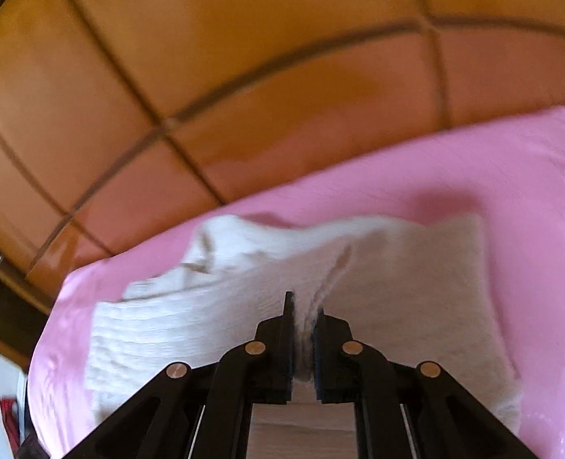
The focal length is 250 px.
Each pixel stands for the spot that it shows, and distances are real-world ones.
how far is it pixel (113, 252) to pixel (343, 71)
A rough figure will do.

0.61 meters.

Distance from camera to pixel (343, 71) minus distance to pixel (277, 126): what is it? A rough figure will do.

-0.06 meters.

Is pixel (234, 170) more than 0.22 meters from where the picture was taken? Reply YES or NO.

YES.

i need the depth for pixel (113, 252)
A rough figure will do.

0.52 meters.

